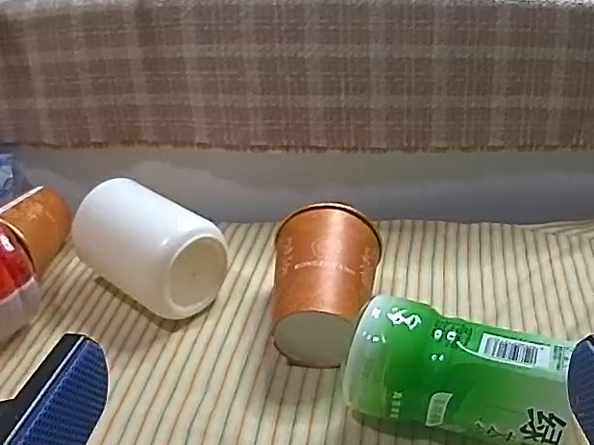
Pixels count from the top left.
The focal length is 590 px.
The orange paper cup at pixel 323,294 is roughly 6 cm across.
Tip to tip, the orange paper cup at pixel 323,294 measures about 10 cm.
The Euclidean distance from the orange paper cup at pixel 323,294 to the green cup at pixel 460,378 measures 9 cm.
